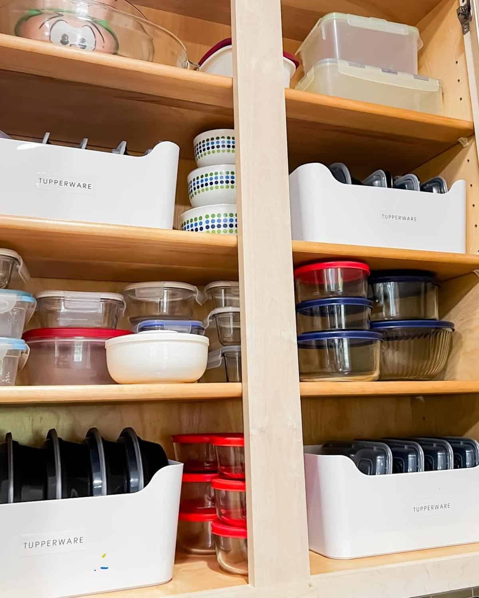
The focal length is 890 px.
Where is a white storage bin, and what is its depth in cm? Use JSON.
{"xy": [375, 213], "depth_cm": 177.4}
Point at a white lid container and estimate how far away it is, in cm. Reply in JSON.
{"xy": [373, 86], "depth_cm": 185.4}
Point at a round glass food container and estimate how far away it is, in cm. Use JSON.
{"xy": [69, 356], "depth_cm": 162.9}
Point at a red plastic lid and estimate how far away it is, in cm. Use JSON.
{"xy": [74, 333], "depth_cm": 162.3}
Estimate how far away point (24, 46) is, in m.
1.57
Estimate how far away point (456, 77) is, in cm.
193.2
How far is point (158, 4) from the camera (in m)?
1.96
